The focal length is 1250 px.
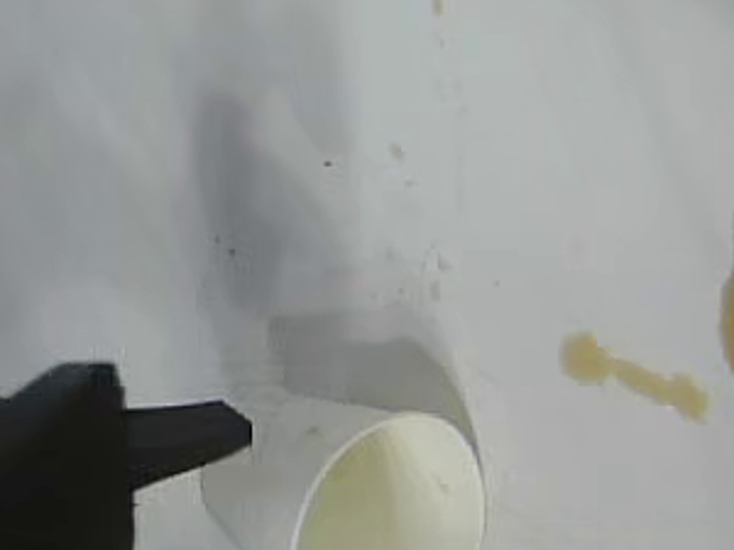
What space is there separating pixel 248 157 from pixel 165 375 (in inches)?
5.04

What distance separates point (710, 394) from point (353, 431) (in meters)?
0.108

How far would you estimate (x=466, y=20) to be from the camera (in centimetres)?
36.0

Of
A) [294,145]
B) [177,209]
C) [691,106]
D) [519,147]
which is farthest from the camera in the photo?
[177,209]

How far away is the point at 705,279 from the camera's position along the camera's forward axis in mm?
312

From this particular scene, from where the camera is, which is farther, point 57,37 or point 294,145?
point 57,37

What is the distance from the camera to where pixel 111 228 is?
56.6cm

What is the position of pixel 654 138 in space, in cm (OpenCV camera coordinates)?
(7.3, -3.5, 31.4)

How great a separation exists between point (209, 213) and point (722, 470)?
243 millimetres

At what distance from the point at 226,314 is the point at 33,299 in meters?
0.176

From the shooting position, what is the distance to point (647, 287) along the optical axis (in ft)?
1.075

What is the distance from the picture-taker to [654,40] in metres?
0.307

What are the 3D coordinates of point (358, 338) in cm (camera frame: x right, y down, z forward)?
(-0.3, 2.1, 43.5)

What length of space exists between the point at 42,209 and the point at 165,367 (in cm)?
11.6

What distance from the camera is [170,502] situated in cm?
57.3

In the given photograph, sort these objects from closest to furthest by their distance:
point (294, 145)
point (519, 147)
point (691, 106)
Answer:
point (691, 106), point (519, 147), point (294, 145)

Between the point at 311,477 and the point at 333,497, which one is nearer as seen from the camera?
the point at 311,477

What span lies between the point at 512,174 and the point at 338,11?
0.091 metres

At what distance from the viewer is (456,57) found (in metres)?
0.367

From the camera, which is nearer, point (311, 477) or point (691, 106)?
point (691, 106)

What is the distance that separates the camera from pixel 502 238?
36.8 centimetres

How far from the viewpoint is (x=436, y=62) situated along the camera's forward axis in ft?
1.227

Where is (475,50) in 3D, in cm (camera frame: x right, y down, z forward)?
(3.1, -6.5, 36.0)
